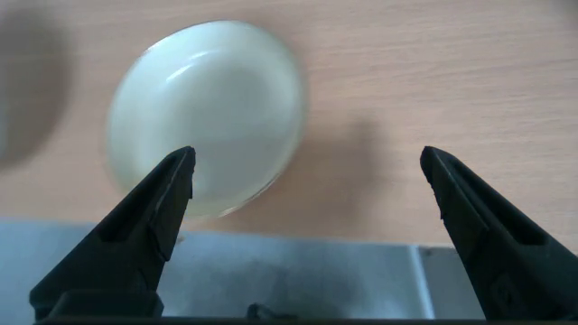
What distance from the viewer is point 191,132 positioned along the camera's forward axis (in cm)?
24.3

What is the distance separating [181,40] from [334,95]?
0.437ft

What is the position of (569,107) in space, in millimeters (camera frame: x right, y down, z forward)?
(183, -36, 191)

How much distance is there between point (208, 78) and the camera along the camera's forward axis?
0.259 metres

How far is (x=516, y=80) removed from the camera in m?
0.205

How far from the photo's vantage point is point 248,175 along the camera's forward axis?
0.728 feet

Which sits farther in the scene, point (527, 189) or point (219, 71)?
point (219, 71)

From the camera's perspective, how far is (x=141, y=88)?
0.239 metres

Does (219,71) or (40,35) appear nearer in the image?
(219,71)

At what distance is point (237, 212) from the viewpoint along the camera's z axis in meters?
0.216

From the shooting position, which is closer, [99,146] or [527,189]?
[527,189]

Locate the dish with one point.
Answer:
(208, 117)

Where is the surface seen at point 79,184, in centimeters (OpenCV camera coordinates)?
(-18.3, 1.9, 25.5)

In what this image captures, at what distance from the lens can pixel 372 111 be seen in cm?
22.0

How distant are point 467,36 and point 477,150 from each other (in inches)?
3.80

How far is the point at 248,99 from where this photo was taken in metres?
0.241

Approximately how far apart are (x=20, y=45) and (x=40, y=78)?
0.076 metres

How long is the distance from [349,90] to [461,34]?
9.8 cm
